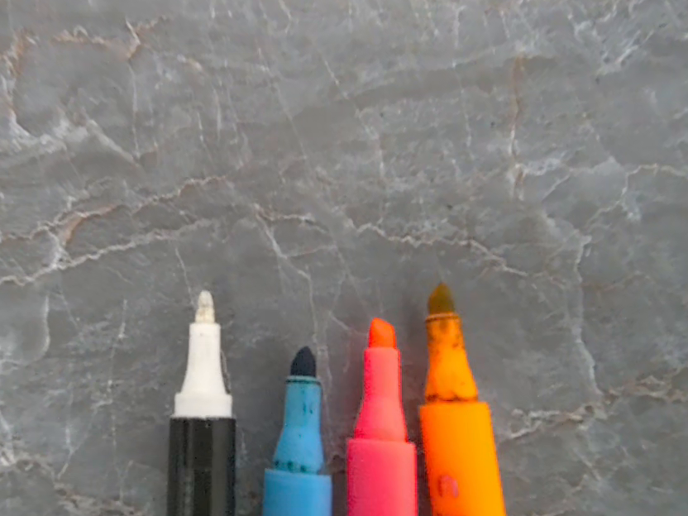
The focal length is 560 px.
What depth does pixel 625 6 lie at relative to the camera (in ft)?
0.674

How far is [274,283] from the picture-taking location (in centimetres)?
14.2

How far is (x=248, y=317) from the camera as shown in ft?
0.451

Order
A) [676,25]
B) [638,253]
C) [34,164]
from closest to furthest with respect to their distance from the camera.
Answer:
[34,164]
[638,253]
[676,25]

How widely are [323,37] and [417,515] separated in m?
0.120

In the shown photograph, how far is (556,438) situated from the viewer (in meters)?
0.157

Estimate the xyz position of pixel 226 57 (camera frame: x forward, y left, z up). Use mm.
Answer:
(155, 33, 52)

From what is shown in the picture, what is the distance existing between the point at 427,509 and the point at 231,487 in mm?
49

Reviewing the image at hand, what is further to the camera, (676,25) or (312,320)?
(676,25)

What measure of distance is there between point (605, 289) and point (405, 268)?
0.055 metres

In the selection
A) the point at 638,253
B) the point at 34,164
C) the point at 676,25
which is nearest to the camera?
the point at 34,164

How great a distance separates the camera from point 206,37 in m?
0.154

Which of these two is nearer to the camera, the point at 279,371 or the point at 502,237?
the point at 279,371

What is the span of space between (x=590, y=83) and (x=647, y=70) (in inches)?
0.80

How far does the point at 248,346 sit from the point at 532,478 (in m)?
0.075

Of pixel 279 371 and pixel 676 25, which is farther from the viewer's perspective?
pixel 676 25

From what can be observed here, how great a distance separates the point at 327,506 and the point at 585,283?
93mm

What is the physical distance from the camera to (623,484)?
6.30 inches

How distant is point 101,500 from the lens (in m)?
0.114

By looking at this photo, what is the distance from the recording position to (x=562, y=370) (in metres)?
0.163

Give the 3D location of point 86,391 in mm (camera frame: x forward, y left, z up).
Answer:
(119, 59, -29)

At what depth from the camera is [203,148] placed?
0.476ft

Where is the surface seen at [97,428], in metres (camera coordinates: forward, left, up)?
(0.117, 0.056, -0.037)
